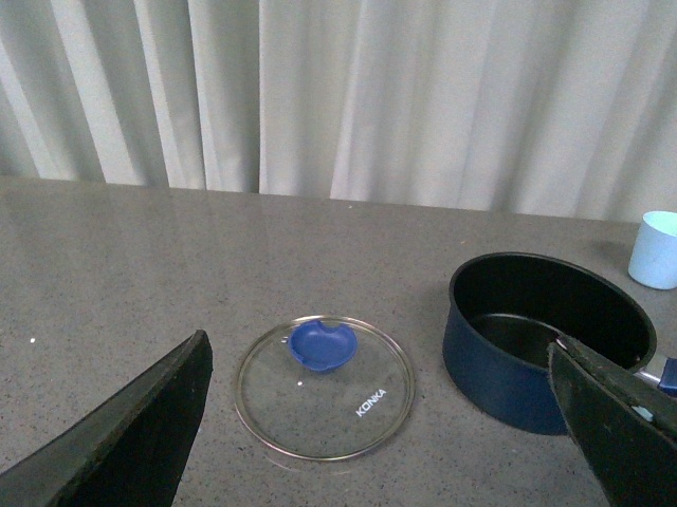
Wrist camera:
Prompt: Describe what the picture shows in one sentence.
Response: A dark blue pot, a round lid with a blue knob and a light blue cup sit on a grey speckled surface in front of a white curtain, with two dark gripper fingers in the foreground.

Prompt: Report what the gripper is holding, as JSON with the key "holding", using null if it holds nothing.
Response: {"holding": null}

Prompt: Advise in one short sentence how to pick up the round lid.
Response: Grip the blue knob on top and lift it straight up, keeping the lid level.

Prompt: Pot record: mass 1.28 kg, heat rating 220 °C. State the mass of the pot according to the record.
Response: 1.28 kg

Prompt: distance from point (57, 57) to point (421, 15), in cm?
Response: 60.8 cm

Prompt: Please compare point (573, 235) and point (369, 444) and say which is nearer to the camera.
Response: point (369, 444)

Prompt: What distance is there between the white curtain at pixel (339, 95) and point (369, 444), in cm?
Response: 52.4 cm

